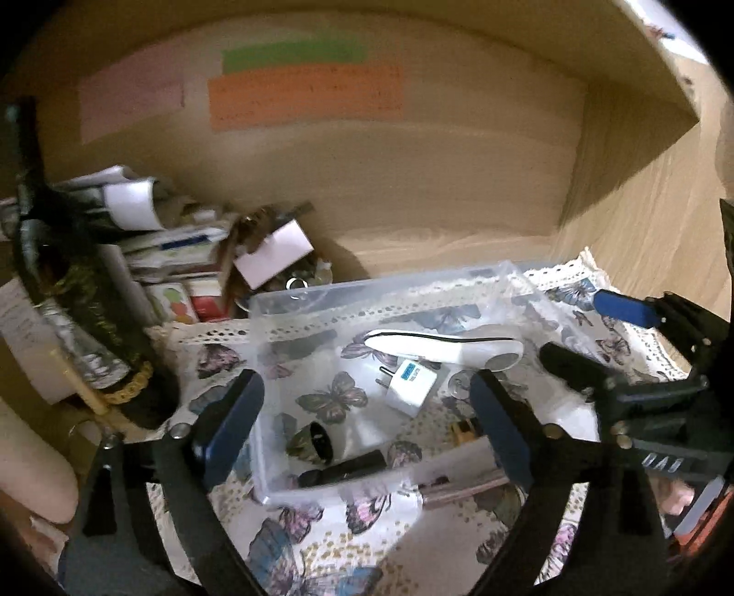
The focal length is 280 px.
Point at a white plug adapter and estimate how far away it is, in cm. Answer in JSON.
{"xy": [410, 383], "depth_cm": 19.6}
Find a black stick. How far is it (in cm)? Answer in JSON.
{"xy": [343, 468], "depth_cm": 16.2}
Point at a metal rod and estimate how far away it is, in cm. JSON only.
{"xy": [463, 486], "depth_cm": 16.5}
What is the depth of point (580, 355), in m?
0.11
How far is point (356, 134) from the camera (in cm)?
26.6
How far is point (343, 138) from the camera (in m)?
0.27
